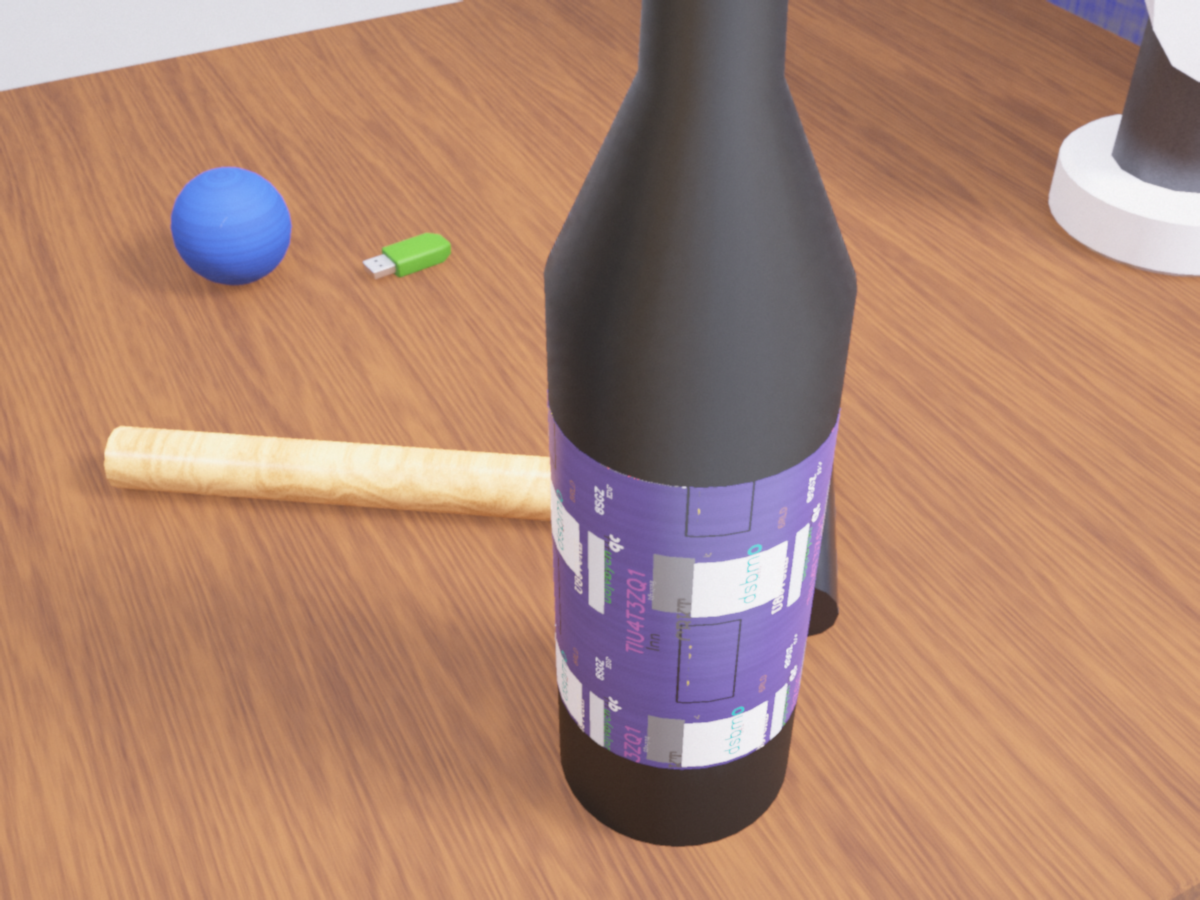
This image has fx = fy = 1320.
farther of the spot at pixel (221, 364) and the spot at pixel (537, 507): The spot at pixel (221, 364)
deeper of the spot at pixel (557, 654) and the spot at pixel (1188, 178): The spot at pixel (1188, 178)
the plug @ (409, 256) distance from lens: 65.8 cm
depth reading for the ball @ (231, 226): 61.8 cm
the plug @ (409, 256) → the ball @ (231, 226) length: 8.8 cm
